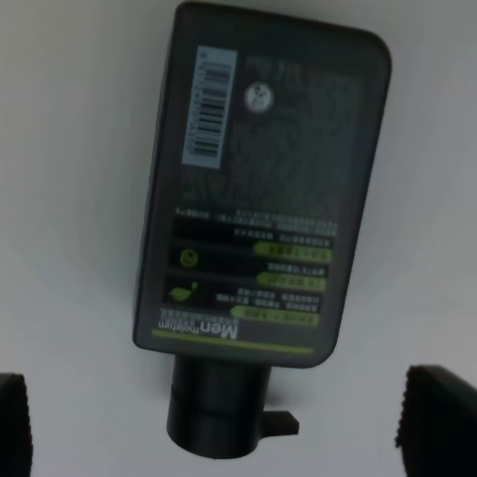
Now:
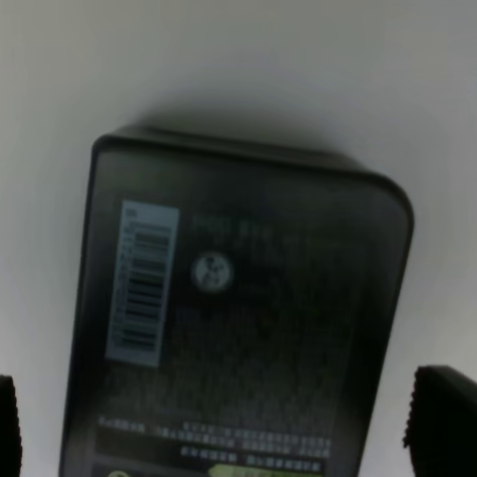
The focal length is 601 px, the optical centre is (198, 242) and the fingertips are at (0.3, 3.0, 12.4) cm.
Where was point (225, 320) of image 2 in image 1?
[267, 133]
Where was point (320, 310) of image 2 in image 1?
[331, 126]
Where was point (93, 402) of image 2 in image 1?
[172, 197]
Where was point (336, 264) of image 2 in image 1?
[342, 93]
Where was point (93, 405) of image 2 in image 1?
[172, 200]
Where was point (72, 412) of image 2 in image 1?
[153, 207]
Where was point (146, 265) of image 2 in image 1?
[213, 93]
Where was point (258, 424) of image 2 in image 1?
[288, 211]
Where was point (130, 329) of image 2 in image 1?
[200, 141]
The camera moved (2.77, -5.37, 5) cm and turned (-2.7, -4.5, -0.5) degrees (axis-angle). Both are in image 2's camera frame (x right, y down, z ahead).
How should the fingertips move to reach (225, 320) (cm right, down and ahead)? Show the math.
In image 1: (267, 133)
Lens distortion: small
Corrected for the turn = (267, 133) rotated by (2.7, 4.5, 0.5) degrees = (317, 103)
Disparity in y = 103 - 320 = -217 px
Pixels from centre = 103 - 242 = -139 px
Depth = (focal length * move down - pixels from centre * move ahead) / disparity = (601 * (-5.37) - (-139) * 5) / (-217) = (-3227.37 - (-695)) / (-217) = -2532.37 / (-217) = 11.7 cm
Right of the camera = (x - centre x) * depth / focal length = (225 - 198) * 11.7 / 601 = 0.5 cm
Down from the camera = (y - centre y) * depth / focal length = (320 - 242) * 11.7 / 601 = 1.5 cm
Offset = (right, down, depth) - fingertips = (0.5, 1.5, 11.7) - (0.3, 3.0, 12.4) = (0.2, -1.5, -0.7) cm
Between the fingers? maybe
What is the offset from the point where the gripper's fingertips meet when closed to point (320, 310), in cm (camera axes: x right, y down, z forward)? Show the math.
In image 1: (331, 126)
Lens distortion: small
Corrected for the turn = (331, 126) rotated by (2.7, 4.5, 0.5) degrees = (384, 95)
Disparity in y = 95 - 310 = -215 px
Pixels from centre = 95 - 242 = -147 px
Depth = (focal length * move down - pixels from centre * move ahead) / disparity = (601 * (-5.37) - (-147) * 5) / (-215) = (-3227.37 - (-735)) / (-215) = -2492.37 / (-215) = 11.6 cm
Right of the camera = (x - centre x) * depth / focal length = (320 - 198) * 11.6 / 601 = 2.4 cm
Down from the camera = (y - centre y) * depth / focal length = (310 - 242) * 11.6 / 601 = 1.3 cm
Offset = (right, down, depth) - fingertips = (2.4, 1.3, 11.6) - (0.3, 3.0, 12.4) = (2.1, -1.7, -0.8) cm
Between the fingers? no
